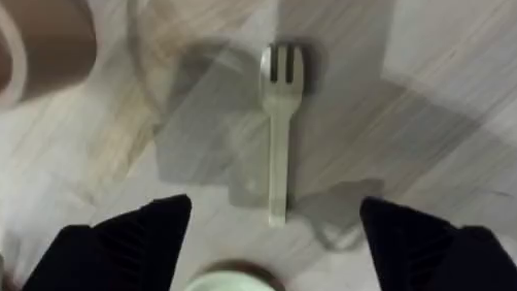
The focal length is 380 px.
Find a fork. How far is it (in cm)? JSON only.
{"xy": [281, 64], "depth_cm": 20.8}
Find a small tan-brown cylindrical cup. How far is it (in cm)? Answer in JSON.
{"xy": [18, 43], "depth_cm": 16.2}
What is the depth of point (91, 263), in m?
0.15
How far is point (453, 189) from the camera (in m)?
0.23
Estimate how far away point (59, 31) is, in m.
0.18
